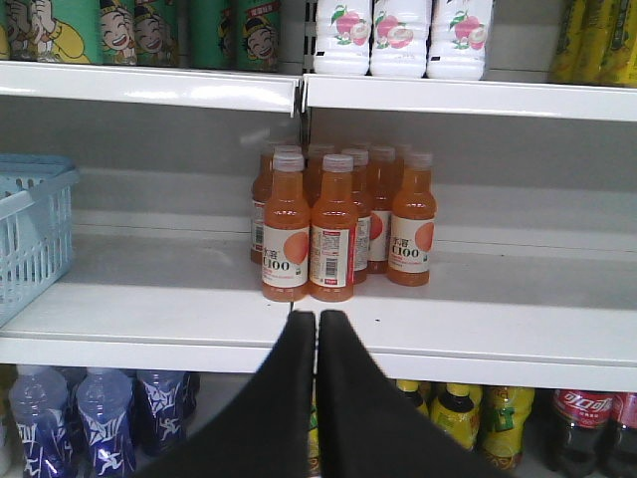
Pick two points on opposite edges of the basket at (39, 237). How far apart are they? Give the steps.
Actual span ≈ 19.9 cm
Opposite edges: (39, 155), (39, 294)
Span in the image = 294 − 155 = 139 px
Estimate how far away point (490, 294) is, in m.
0.725
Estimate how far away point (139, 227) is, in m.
0.881
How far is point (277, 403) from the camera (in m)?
0.077
